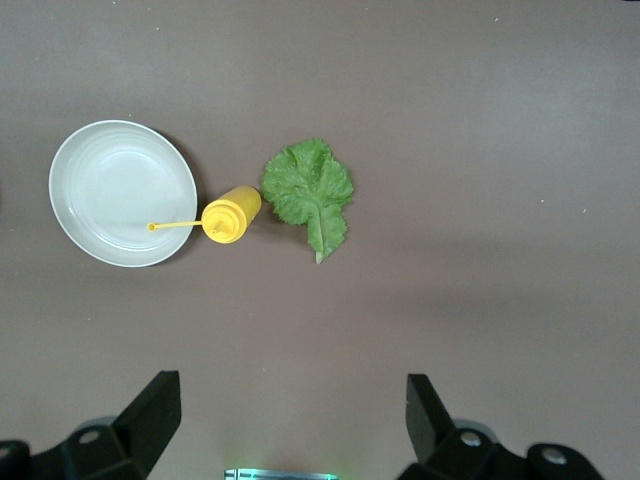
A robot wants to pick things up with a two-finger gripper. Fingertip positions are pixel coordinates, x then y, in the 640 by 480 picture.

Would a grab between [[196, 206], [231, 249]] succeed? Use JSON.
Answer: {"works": true}

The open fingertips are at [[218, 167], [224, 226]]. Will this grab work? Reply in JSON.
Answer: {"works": false, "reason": "finger_hits_object"}

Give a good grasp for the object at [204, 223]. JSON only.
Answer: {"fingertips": [[217, 245], [224, 186]]}

